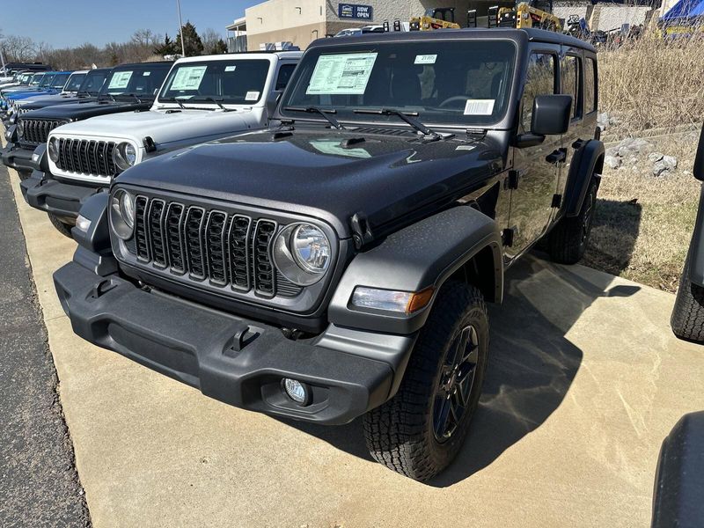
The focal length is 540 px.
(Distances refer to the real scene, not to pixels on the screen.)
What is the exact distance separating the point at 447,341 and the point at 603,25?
38.4 metres

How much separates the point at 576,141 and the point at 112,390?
3.78 metres

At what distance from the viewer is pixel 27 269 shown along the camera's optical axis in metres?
5.04

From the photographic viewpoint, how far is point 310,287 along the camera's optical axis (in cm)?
197

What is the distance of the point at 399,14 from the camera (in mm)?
39406

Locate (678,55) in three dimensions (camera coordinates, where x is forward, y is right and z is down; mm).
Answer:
(9812, 5913, -3791)

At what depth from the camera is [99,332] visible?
2.35m

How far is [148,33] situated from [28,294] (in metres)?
73.2

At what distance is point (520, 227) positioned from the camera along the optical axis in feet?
10.9

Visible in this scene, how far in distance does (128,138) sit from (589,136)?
3943 millimetres

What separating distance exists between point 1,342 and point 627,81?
1081cm

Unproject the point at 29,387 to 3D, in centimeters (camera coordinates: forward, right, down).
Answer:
(312, -186, 71)

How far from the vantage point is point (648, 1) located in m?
13.2

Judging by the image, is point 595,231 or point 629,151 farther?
point 629,151

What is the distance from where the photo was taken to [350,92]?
10.8 feet

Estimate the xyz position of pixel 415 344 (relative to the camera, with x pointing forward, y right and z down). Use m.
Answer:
(2.04, 0.24, 0.30)

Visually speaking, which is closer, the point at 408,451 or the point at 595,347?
the point at 408,451

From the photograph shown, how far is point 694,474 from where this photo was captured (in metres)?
1.22

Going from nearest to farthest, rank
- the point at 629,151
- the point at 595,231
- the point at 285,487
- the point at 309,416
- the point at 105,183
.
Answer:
1. the point at 309,416
2. the point at 285,487
3. the point at 105,183
4. the point at 595,231
5. the point at 629,151

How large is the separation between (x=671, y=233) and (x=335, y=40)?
397 cm

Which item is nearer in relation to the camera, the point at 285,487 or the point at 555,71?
the point at 285,487

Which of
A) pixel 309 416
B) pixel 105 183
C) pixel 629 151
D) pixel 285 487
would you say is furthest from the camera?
pixel 629 151

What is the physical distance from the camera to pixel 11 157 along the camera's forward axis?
254 inches
